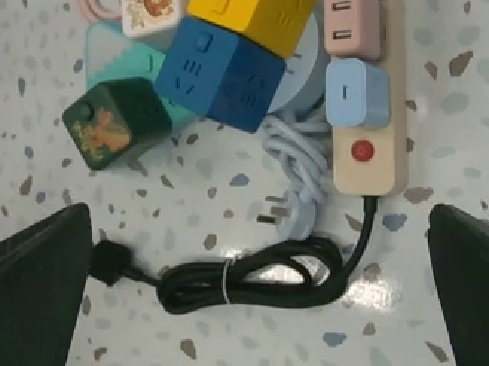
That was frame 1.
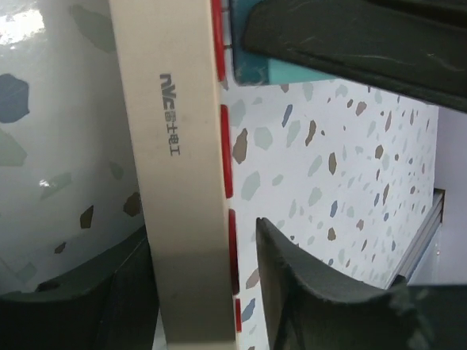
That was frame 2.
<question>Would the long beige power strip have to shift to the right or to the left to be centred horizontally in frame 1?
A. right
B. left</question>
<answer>B</answer>
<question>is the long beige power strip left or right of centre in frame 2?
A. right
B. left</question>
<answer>B</answer>
